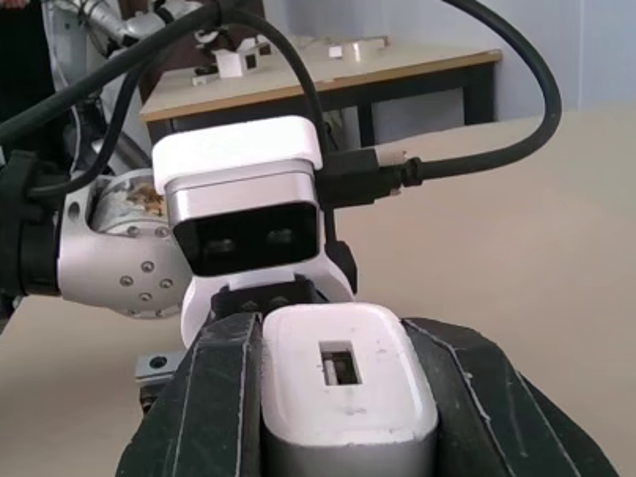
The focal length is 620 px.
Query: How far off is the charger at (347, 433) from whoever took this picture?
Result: Roughly 7 centimeters.
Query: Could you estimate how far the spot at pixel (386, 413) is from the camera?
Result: Roughly 7 centimeters.
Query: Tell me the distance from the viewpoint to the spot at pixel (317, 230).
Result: Roughly 19 centimeters.
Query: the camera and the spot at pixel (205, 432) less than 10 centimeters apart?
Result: Yes.
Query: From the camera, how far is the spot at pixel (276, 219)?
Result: Roughly 18 centimeters.
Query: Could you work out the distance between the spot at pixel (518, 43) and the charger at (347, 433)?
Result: Roughly 21 centimeters.
